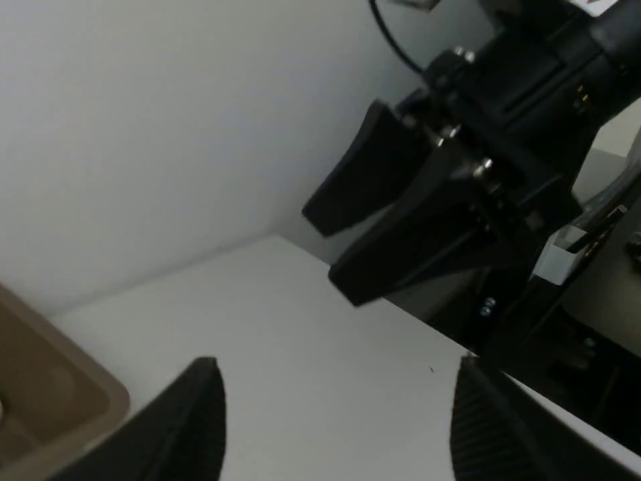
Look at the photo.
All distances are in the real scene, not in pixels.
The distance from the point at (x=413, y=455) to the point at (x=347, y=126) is 51 cm.
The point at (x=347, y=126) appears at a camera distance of 93 cm.
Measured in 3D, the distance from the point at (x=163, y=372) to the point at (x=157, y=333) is 6 cm.
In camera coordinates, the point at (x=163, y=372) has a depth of 62 cm.
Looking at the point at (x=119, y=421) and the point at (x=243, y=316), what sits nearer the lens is the point at (x=119, y=421).
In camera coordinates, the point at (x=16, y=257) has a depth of 57 cm.
